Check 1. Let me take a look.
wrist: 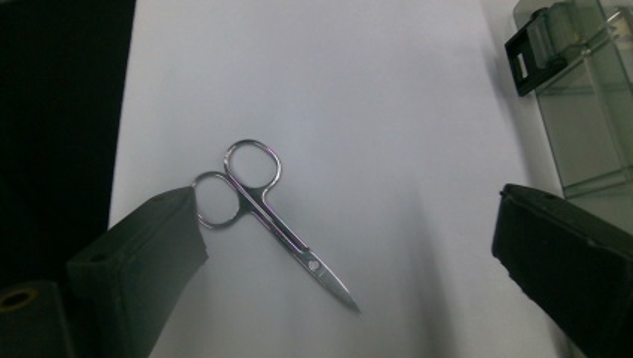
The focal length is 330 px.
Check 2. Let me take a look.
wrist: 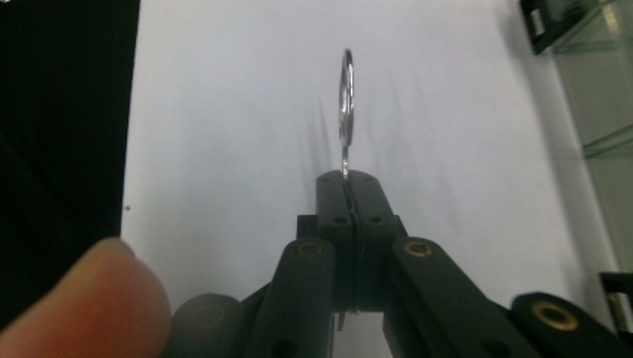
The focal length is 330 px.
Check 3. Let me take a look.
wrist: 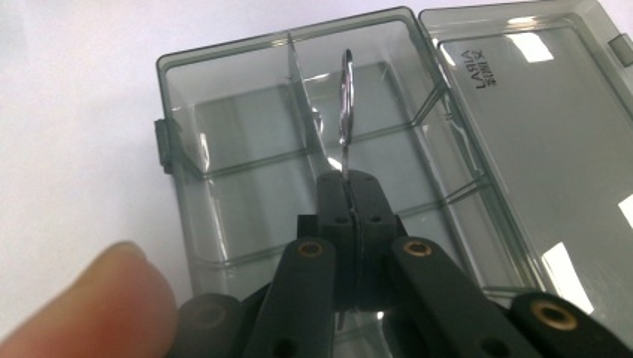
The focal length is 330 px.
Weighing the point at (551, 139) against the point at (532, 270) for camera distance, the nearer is the point at (532, 270).
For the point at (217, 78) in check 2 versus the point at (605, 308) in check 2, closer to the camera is the point at (605, 308) in check 2.
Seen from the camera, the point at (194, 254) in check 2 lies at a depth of 0.132 m.
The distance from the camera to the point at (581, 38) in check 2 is 0.123 m.
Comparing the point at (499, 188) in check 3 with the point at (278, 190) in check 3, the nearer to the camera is the point at (499, 188) in check 3.
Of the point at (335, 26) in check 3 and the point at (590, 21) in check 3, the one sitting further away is the point at (590, 21) in check 3.
